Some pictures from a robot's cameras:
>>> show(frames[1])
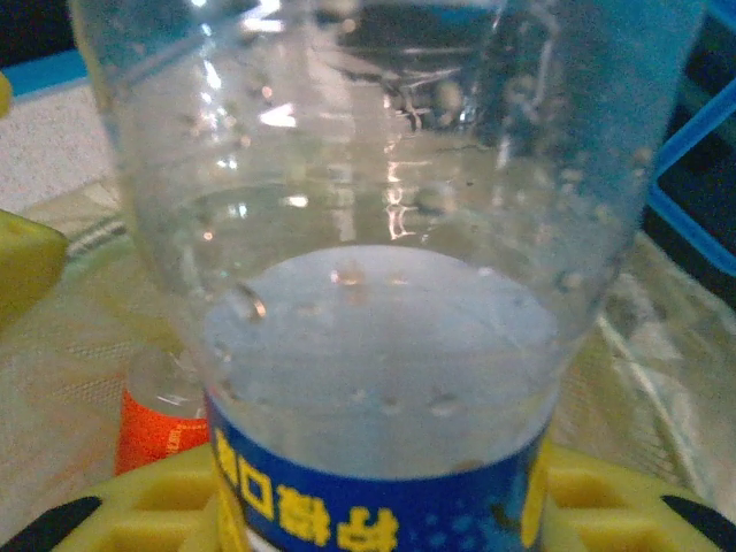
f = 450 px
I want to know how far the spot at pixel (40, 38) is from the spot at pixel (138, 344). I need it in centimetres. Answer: roughly 54.5 cm
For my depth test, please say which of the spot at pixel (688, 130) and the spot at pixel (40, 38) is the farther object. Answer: the spot at pixel (40, 38)
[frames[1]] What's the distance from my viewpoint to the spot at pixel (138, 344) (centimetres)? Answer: roughly 20.8 cm
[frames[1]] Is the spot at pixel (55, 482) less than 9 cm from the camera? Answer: no
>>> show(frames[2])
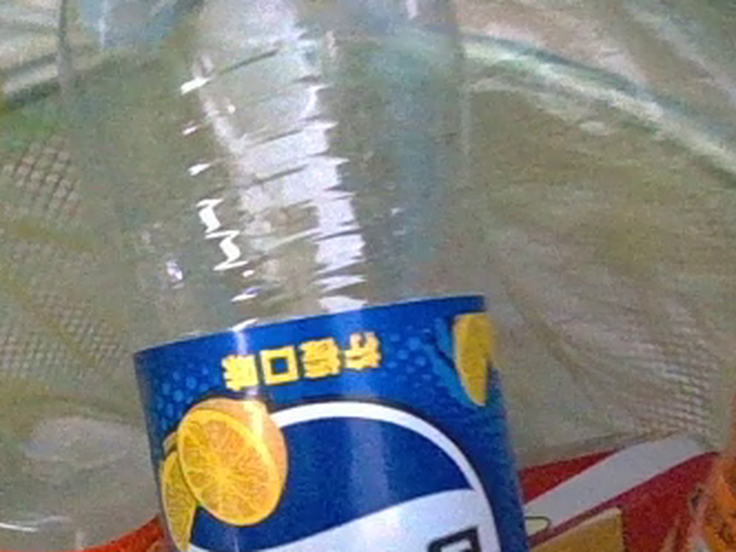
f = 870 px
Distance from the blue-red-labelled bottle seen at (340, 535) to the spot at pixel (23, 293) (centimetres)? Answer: roughly 11.6 cm
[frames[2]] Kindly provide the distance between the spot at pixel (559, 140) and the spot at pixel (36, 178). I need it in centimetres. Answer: roughly 10.5 cm
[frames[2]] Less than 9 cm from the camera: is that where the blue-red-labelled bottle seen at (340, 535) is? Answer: no
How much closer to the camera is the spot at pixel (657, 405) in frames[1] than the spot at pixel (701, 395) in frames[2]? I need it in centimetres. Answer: 4.2 cm
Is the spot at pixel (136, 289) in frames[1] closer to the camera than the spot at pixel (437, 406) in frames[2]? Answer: no
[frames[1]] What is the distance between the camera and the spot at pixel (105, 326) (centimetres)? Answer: roughly 18.3 cm
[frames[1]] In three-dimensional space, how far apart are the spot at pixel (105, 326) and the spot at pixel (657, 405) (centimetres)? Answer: roughly 21.4 cm
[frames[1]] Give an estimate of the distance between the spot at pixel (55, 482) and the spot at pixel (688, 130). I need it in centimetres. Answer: roughly 47.2 cm
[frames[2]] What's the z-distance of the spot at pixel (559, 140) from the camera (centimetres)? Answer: roughly 16.9 cm
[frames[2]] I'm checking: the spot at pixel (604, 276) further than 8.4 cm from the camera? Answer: yes
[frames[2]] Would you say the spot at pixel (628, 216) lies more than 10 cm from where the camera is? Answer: yes
